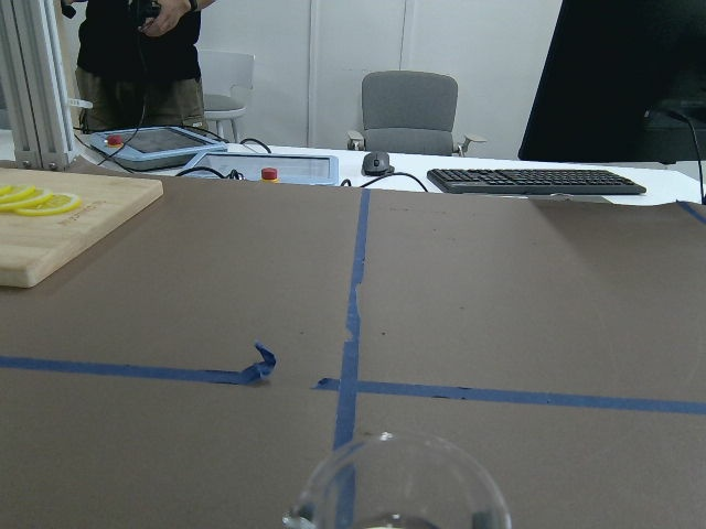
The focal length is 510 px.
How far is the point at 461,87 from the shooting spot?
2.424 meters

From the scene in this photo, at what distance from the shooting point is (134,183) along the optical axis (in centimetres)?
56.2

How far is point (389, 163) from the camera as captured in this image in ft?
3.987

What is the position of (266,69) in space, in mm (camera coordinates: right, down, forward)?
(-412, -905, 2390)

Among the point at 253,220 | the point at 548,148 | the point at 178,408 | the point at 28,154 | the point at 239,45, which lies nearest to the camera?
the point at 178,408

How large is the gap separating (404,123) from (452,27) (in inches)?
19.37

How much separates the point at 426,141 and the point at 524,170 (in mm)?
1186

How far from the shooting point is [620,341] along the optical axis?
358 millimetres

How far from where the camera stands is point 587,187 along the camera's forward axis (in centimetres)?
105.2

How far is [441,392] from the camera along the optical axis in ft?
0.965

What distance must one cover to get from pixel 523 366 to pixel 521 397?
3.3 centimetres

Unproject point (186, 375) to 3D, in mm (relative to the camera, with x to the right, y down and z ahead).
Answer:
(-97, 65, 296)

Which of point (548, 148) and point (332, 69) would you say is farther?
point (332, 69)

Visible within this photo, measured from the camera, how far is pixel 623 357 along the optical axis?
1.112 ft

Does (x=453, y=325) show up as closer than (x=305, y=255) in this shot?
Yes

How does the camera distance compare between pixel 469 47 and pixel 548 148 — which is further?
pixel 469 47

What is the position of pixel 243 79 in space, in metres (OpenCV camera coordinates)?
(-0.494, -0.815, 2.268)

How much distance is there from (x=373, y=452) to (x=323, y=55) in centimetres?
238.1

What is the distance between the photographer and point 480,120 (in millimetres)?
2488

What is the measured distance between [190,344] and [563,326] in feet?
0.853

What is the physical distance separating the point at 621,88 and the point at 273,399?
638mm

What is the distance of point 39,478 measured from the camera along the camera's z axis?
22.4 cm

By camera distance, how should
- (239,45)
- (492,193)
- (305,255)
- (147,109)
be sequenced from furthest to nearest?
(239,45) → (147,109) → (492,193) → (305,255)
